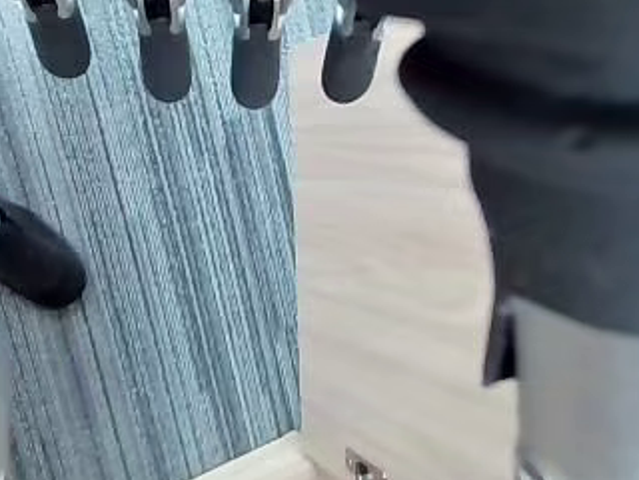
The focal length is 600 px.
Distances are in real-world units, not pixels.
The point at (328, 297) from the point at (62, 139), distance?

29.9 cm.

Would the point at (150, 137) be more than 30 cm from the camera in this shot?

Yes.

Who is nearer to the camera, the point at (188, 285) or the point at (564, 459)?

The point at (564, 459).

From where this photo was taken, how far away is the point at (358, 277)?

54.4 cm.

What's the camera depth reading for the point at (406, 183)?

47.4 cm.

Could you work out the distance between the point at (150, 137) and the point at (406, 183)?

27.6 cm.

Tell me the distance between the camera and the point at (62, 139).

55.4 cm.

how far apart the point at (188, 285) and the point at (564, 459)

57.3 cm.

